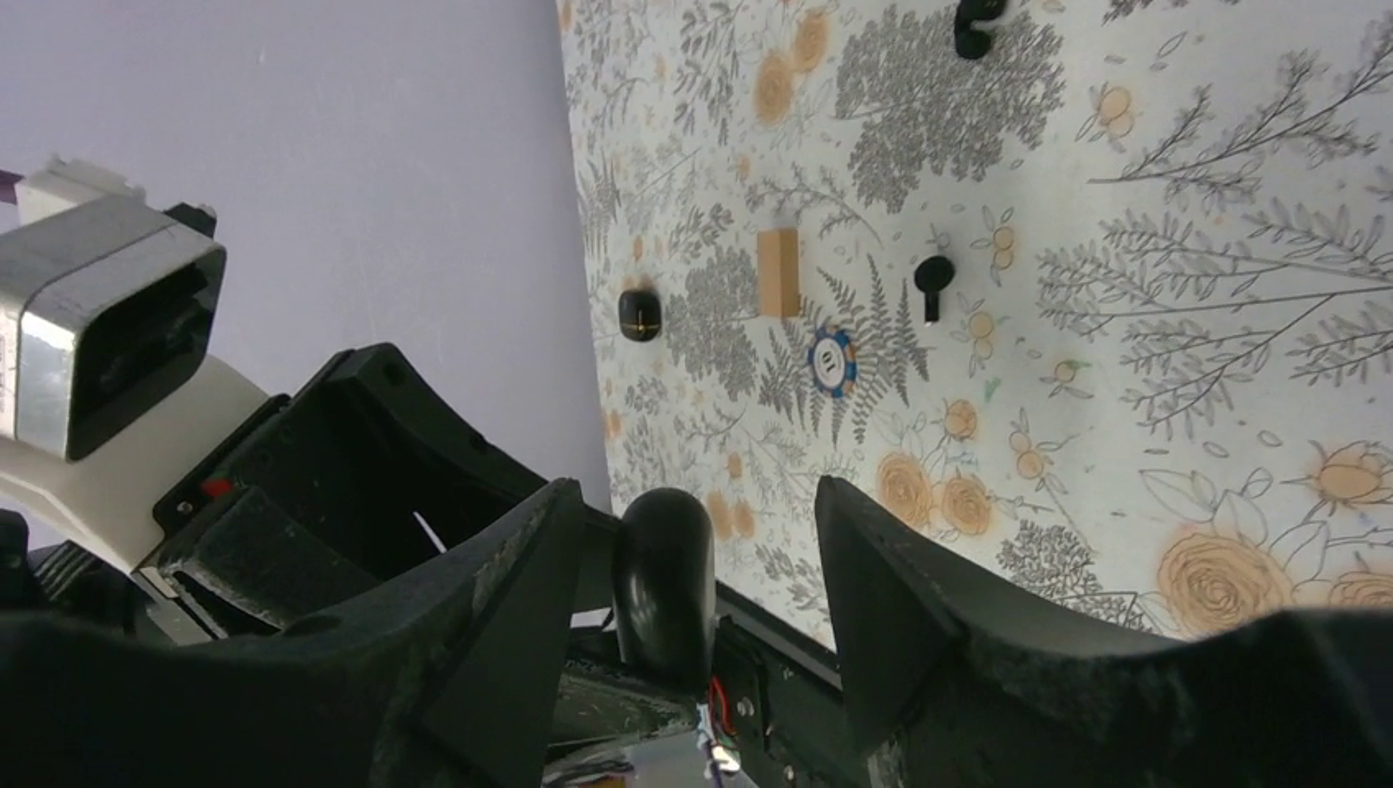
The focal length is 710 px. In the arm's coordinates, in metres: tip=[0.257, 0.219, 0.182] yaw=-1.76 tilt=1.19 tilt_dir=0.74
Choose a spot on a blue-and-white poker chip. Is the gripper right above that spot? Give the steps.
Blue-and-white poker chip: at (828, 353)
Where the gripper would land: (1198, 386)
Gap right in the image ≈ -0.189 m
Gap up in the image ≈ -0.025 m (as if seen from straight overhead; perspective puts the point's pixel above the landing spot)
Image right, in the arm's axes = (cos(yaw), sin(yaw)) = (cos(-1.76), sin(-1.76)) = (-0.188, -0.982)
Image up, in the arm's axes = (-sin(yaw), cos(yaw)) = (0.982, -0.188)
Move = gap right × image right + gap up × image up = -0.189 × (-0.188, -0.982) + (-0.025) × (0.982, -0.188) = (0.011, 0.190) m
Target = tip + move = (0.257, 0.219) + (0.011, 0.190) = (0.268, 0.409) m
Distance to move = √(0.011² + 0.190²) = 0.190 m
Lined up (within 0.02 m)? 0.190 ≥ 0.02, so no
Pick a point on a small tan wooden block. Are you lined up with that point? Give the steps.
Small tan wooden block: at (781, 296)
Where the gripper would land: (1198, 386)
Gap right in the image ≈ -0.223 m
Gap up in the image ≈ 0.003 m
Image right, in the arm's axes = (cos(yaw), sin(yaw)) = (cos(-1.76), sin(-1.76)) = (-0.188, -0.982)
Image up, in the arm's axes = (-sin(yaw), cos(yaw)) = (0.982, -0.188)
Move = gap right × image right + gap up × image up = -0.223 × (-0.188, -0.982) + 0.003 × (0.982, -0.188) = (0.045, 0.218) m
Target = tip + move = (0.257, 0.219) + (0.045, 0.218) = (0.302, 0.437) m
Distance to move = √(0.045² + 0.218²) = 0.223 m
Lined up (within 0.02 m)? 0.223 ≥ 0.02, so no
